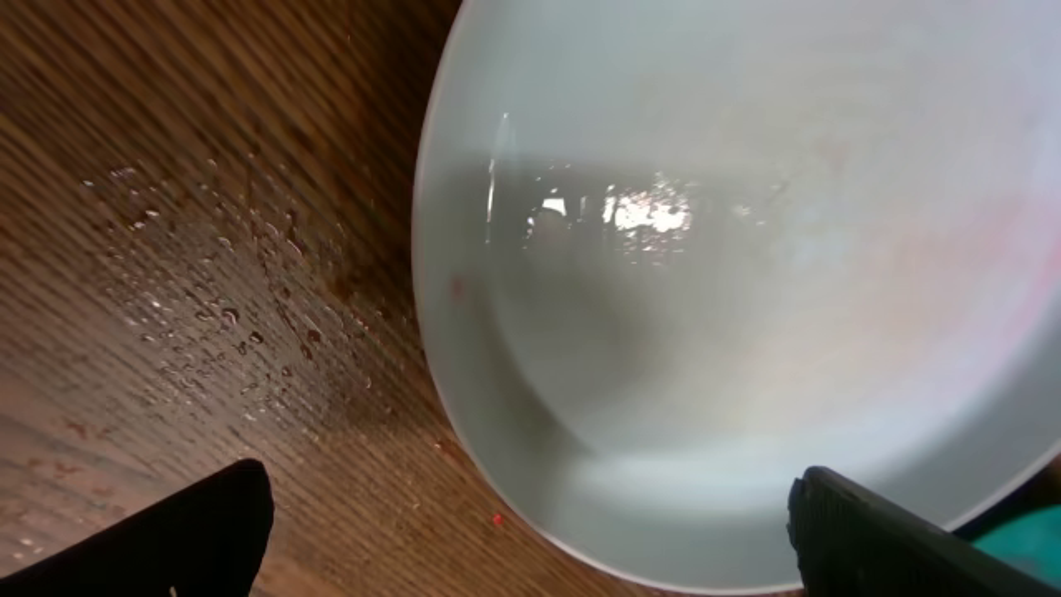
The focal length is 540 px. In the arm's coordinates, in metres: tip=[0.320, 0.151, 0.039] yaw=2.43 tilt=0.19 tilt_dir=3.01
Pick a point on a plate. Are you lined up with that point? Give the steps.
Plate: pixel (738, 208)
Going straight down, the gripper lands at: (504, 387)
Error right in the picture ≈ 0.058 m
Error up in the picture ≈ 0.041 m
Picture right, in the arm's axes = (cos(yaw), sin(yaw)) = (cos(2.43), sin(2.43)) = (-0.757, 0.653)
Picture up, in the arm's axes = (-sin(yaw), cos(yaw)) = (-0.653, -0.757)
Move = error right · picture right + error up · picture up = 0.058 · (-0.757, 0.653) + 0.041 · (-0.653, -0.757) = (-0.071, 0.007) m
New position = tip + move = (0.320, 0.151) + (-0.071, 0.007) = (0.249, 0.158) m
Distance to move = √((-0.071)² + 0.007²) = 0.071 m
Lined up (within 0.02 m)? 0.071 ≥ 0.02, so no
